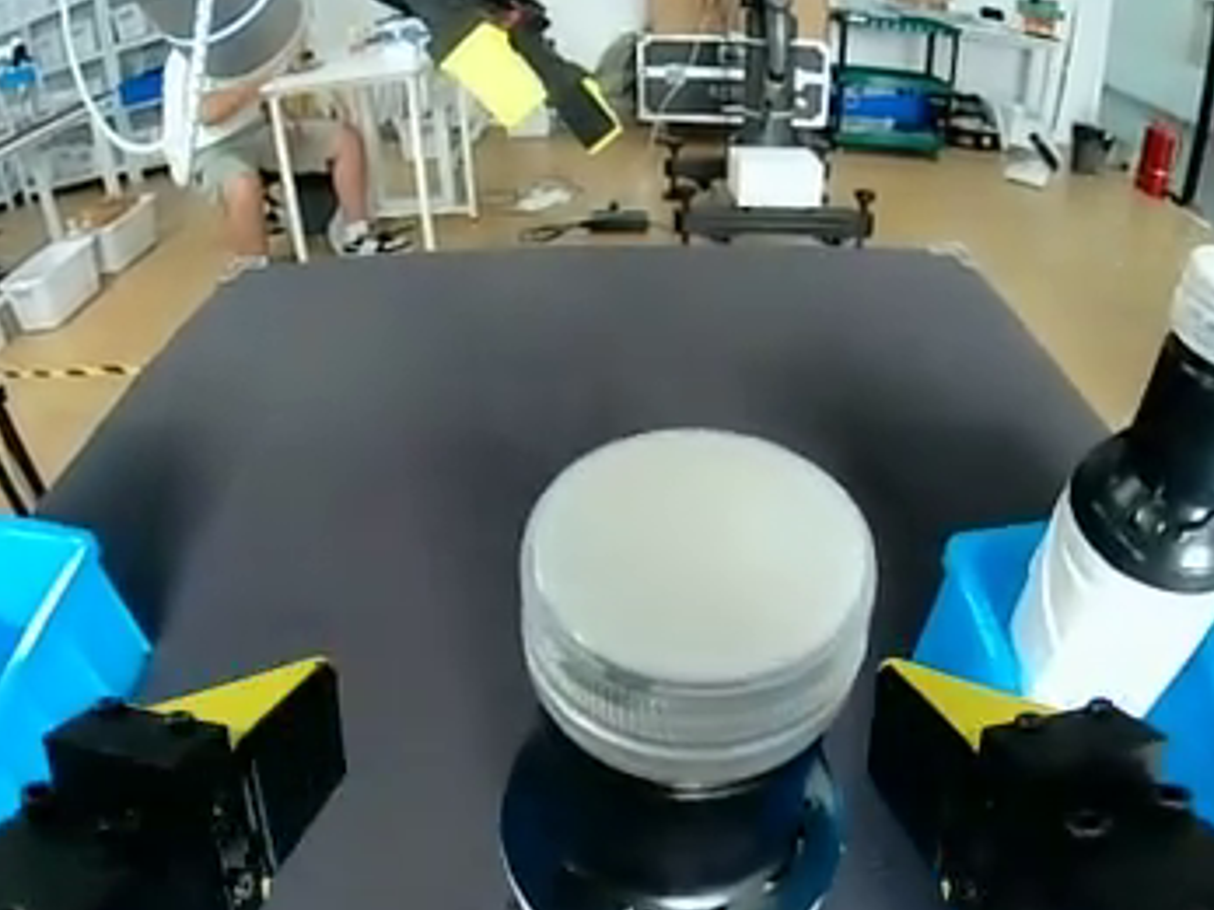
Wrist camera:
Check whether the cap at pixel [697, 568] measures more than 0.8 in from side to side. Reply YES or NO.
YES

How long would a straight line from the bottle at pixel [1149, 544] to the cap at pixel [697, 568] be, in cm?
15.1 cm

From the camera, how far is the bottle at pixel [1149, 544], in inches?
6.1 in

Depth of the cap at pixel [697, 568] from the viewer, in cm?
7.6 cm

